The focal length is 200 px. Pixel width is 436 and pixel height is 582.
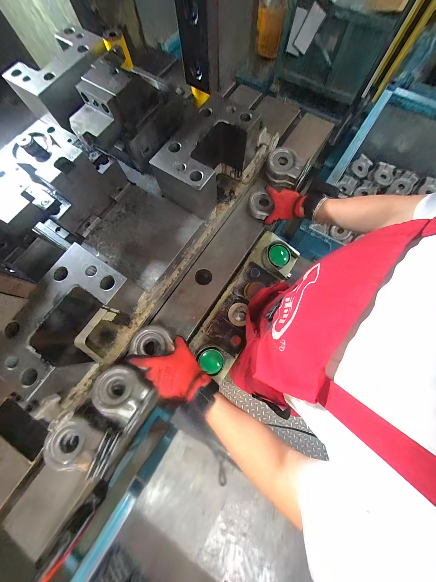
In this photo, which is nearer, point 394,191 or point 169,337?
point 169,337

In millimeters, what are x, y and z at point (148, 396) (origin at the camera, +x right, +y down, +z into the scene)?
(-159, 242, 463)

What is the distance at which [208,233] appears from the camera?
58.9 cm

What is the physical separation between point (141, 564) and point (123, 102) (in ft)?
4.672

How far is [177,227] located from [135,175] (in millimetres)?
200

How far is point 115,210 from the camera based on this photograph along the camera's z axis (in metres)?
0.504

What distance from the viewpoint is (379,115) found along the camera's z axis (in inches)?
31.40

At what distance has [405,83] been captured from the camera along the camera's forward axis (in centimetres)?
96.2

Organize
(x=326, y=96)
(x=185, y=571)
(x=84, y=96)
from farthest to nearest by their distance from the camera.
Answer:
(x=326, y=96)
(x=185, y=571)
(x=84, y=96)

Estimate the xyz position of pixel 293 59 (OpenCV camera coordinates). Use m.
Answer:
(0.378, -1.149, 1.002)

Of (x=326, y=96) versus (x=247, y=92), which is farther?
(x=326, y=96)

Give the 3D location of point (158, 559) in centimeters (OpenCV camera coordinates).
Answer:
(-22.0, 98.6, 74.1)

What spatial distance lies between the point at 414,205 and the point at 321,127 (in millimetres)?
561

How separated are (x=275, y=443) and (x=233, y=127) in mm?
618

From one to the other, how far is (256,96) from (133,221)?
27.60 inches

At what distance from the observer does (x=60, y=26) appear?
68.0 centimetres

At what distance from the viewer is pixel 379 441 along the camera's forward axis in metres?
0.142

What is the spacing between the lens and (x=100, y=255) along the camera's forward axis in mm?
480

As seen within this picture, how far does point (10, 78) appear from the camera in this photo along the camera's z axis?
1.592ft

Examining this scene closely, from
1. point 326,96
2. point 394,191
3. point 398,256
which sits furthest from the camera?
point 326,96

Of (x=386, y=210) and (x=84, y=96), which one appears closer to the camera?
(x=386, y=210)

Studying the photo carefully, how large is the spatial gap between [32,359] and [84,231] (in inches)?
11.83

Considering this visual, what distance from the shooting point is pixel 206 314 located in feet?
1.887
